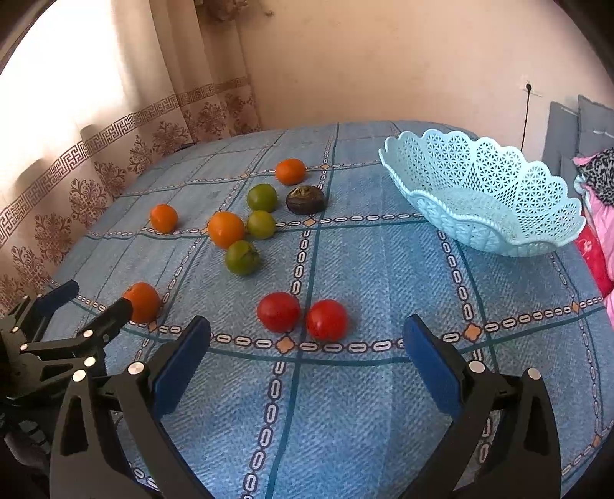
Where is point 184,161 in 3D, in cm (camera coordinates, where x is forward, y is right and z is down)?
(47.4, -28.1, -21.2)

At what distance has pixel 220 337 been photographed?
161 millimetres

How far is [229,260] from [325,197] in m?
0.136

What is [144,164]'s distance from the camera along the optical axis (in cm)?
52.3

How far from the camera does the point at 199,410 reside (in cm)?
11.9

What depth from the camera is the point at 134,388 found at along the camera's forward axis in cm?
5.0

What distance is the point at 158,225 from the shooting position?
0.261m

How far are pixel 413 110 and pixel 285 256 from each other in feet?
3.738

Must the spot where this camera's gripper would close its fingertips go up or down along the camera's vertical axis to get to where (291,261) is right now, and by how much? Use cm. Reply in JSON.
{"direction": "up", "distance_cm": 2.8}

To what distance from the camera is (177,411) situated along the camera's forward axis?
4.63 inches

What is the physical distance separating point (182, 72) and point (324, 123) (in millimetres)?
742

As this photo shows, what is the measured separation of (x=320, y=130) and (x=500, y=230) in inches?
18.37

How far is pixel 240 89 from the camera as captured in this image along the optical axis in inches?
37.51

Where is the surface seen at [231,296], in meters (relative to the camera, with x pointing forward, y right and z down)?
(0.188, -0.061, 0.036)

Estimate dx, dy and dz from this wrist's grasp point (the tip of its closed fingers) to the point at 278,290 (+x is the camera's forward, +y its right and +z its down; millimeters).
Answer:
(55, -22, -7)

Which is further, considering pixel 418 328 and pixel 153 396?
pixel 418 328

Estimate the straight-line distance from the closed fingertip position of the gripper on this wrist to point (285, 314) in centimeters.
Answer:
2.3

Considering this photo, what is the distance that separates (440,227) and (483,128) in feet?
4.148

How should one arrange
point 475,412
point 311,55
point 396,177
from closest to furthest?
1. point 475,412
2. point 396,177
3. point 311,55

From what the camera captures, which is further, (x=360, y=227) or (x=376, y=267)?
(x=360, y=227)

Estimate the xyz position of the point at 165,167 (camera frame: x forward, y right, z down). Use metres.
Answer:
(0.484, -0.345, -0.211)

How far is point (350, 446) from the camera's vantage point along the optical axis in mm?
93

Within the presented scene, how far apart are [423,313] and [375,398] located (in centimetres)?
6.6

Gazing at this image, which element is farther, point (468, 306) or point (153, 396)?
point (468, 306)

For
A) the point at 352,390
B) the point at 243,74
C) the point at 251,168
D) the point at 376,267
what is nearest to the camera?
the point at 352,390

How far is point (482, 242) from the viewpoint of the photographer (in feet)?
0.395

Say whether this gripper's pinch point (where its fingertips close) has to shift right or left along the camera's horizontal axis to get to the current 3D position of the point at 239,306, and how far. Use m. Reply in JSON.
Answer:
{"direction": "left", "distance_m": 0.053}
